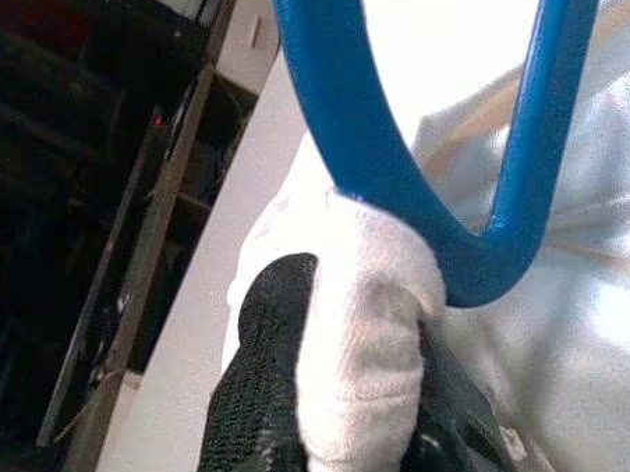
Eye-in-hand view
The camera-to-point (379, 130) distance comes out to 3 in.
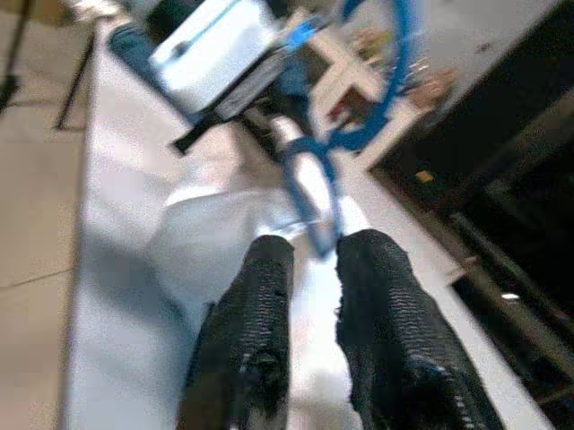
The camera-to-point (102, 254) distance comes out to 10 in.
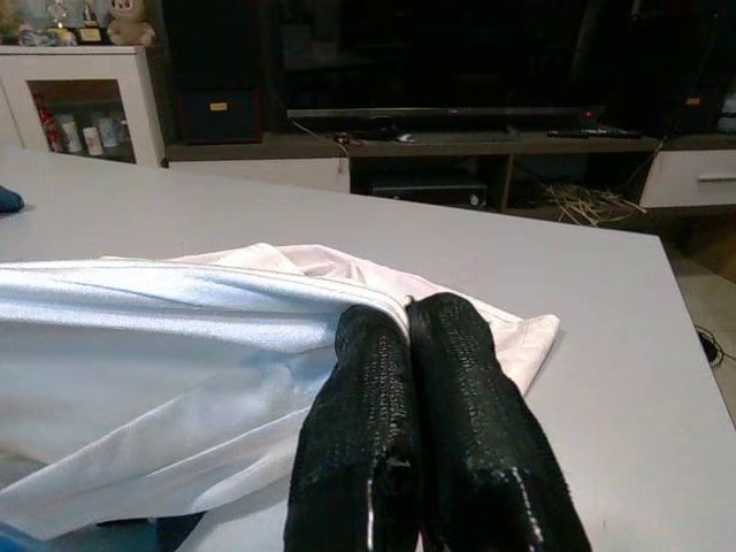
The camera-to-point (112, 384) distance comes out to 5 in.
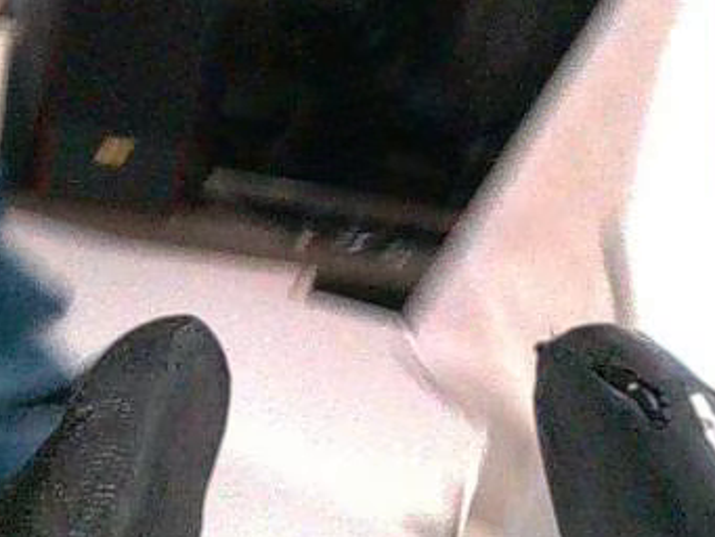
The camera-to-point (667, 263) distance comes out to 10 in.
